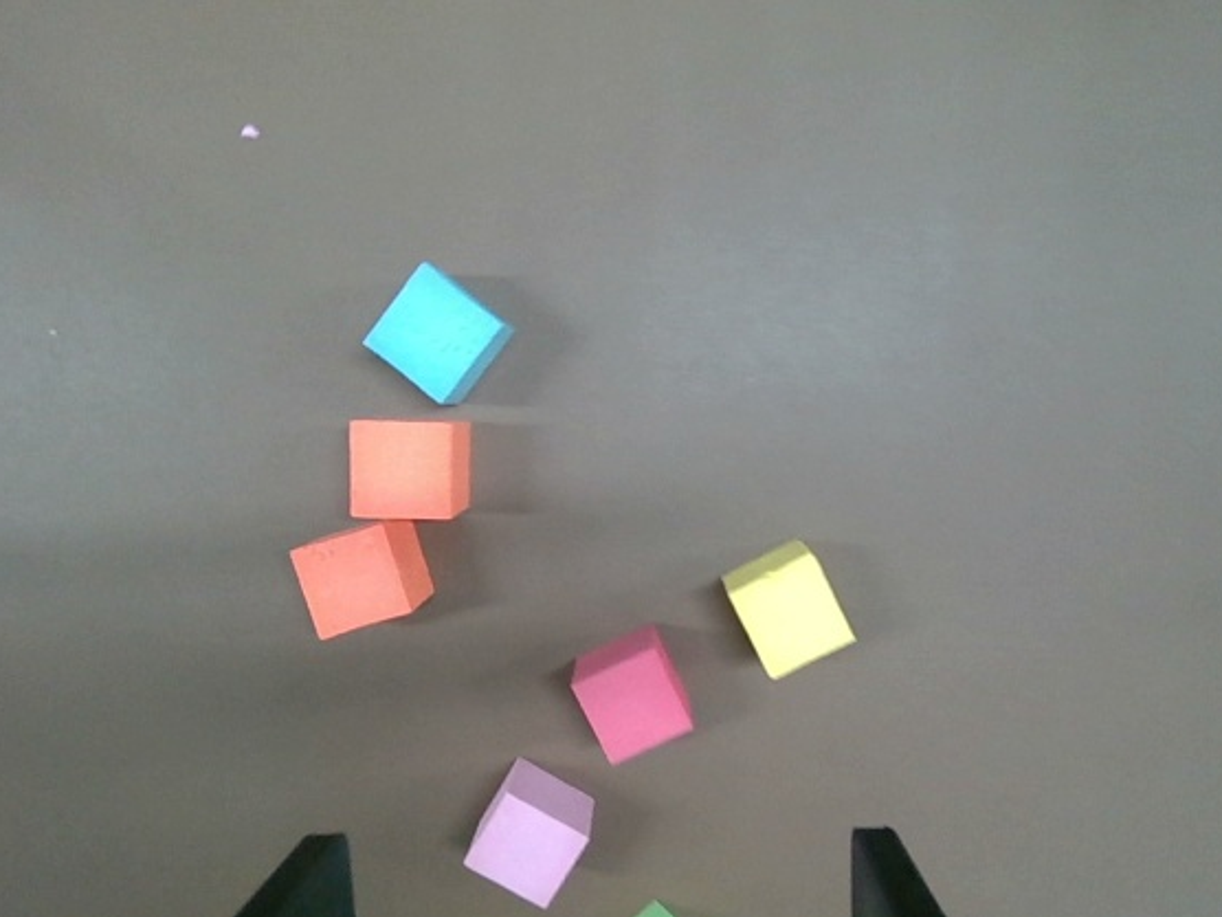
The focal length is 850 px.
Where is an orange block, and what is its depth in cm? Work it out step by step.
Location: (363, 577)
Endpoints: (304, 596), (423, 556)
Span in pixels = sqrt((423 - 304)**2 + (596 - 556)**2) = 126 px
Physical span ~ 7.6 cm
Distance = focal length * physical span / span in pixels = 850 * 7.6 / 126 = 51.3 cm
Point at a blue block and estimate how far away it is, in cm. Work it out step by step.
Location: (438, 335)
Endpoints: (394, 301), (482, 370)
Span in pixels = sqrt((482 - 394)**2 + (370 - 301)**2) = 112 px
Physical span ~ 6.5 cm
Distance = focal length * physical span / span in pixels = 850 * 6.5 / 112 = 49.3 cm
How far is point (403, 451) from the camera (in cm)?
51.6
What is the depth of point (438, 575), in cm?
58.8
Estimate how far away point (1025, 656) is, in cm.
60.0
